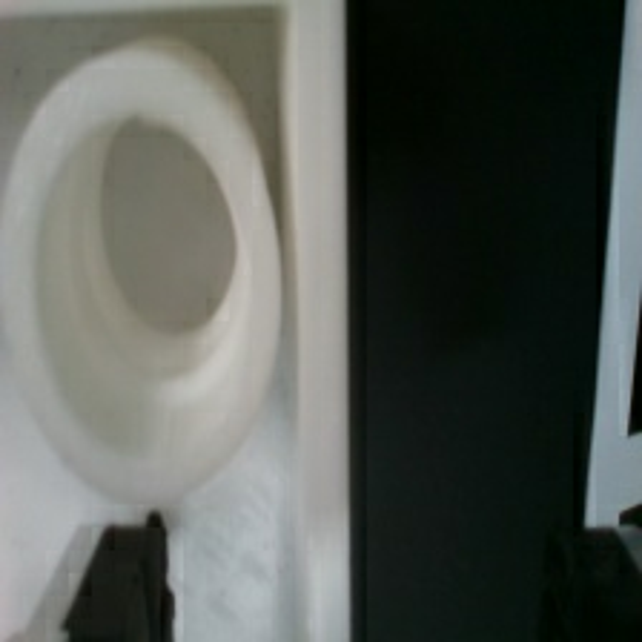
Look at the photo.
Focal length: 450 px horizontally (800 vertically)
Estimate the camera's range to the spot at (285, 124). 83 millimeters
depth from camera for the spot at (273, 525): 101 millimeters
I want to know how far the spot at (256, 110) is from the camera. 82 millimeters
